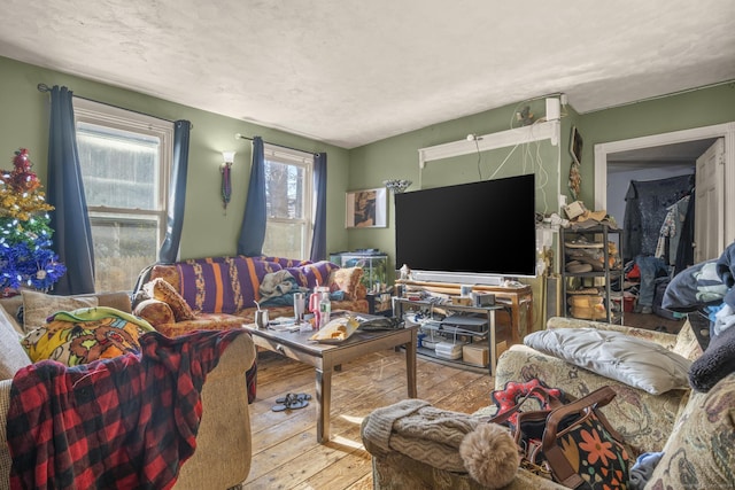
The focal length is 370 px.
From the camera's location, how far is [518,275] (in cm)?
316

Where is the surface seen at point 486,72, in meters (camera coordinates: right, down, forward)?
(0.99, -1.43, 3.05)

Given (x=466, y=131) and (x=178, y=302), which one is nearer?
(x=178, y=302)

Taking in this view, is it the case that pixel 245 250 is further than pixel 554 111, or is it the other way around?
pixel 245 250

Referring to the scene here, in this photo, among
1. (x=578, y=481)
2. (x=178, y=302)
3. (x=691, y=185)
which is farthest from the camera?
(x=691, y=185)

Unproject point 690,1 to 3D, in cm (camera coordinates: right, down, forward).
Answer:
(188, -142, 214)

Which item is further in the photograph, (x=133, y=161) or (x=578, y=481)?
(x=133, y=161)

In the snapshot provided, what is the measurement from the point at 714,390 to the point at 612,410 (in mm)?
825

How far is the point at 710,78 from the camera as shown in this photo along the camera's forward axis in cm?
314

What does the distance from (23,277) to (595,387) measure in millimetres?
3449

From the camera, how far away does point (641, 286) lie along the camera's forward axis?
532cm

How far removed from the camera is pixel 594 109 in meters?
3.88

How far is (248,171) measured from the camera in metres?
4.32

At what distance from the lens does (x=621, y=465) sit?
0.91 meters

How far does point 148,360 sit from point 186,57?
254cm

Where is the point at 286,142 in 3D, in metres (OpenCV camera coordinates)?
(-1.03, -1.30, 4.69)

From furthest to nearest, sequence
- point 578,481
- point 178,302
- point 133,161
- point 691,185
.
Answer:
1. point 691,185
2. point 133,161
3. point 178,302
4. point 578,481

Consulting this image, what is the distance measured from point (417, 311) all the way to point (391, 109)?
7.23 ft

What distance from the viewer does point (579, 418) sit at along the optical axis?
100 cm

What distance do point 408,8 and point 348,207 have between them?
332cm

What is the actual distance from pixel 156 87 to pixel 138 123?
393 millimetres

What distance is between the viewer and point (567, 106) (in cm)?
366

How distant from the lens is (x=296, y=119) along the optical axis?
13.8 feet
